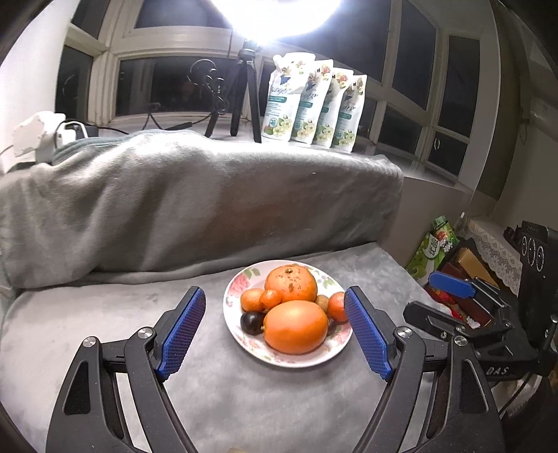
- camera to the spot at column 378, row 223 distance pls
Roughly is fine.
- Approx. 18 in
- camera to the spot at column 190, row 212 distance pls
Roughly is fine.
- Approx. 11 in
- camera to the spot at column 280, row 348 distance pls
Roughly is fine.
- Approx. 8 in
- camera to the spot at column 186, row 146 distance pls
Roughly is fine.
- Approx. 10 in
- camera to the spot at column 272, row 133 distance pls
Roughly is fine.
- Approx. 18 in
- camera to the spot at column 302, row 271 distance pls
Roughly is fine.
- Approx. 11 in
